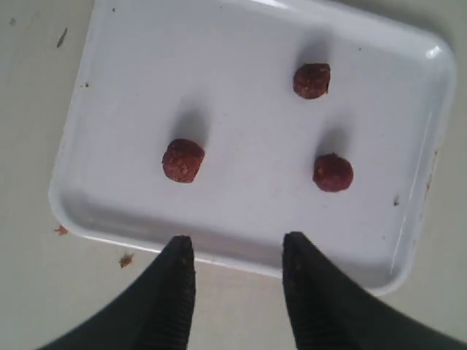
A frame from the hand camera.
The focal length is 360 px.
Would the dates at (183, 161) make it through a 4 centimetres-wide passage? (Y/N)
Y
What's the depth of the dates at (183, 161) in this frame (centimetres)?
roughly 23 centimetres
